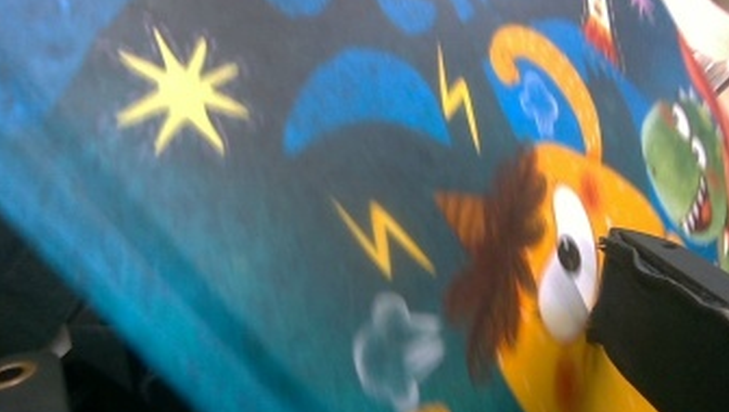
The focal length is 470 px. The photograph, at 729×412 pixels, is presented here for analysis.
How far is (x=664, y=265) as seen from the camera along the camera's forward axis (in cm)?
7.5

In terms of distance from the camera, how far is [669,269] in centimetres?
7.4

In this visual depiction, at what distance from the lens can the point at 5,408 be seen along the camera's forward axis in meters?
0.053

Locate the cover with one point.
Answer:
[289,176]

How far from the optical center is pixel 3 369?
5.9 cm
